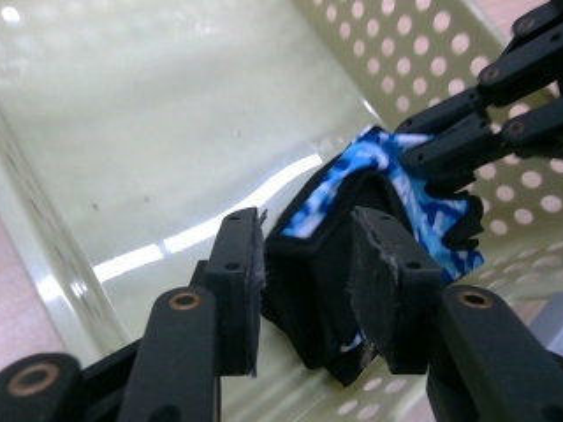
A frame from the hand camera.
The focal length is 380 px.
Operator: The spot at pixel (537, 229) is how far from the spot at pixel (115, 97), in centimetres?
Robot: approx. 23 cm
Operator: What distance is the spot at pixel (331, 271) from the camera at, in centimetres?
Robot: approx. 15 cm
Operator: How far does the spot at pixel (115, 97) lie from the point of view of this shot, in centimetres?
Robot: approx. 20 cm
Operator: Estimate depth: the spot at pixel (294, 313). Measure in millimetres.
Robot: approx. 153 mm
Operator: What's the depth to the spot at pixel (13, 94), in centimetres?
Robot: approx. 18 cm
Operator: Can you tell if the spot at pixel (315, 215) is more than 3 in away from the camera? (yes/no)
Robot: yes
